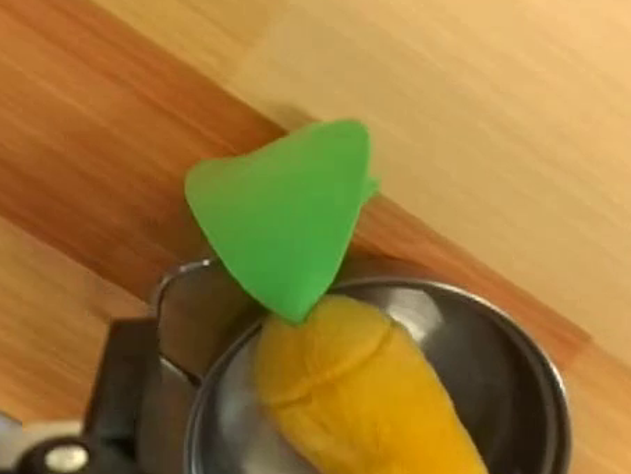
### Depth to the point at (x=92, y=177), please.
26.8 cm

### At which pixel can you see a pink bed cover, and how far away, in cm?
not in frame

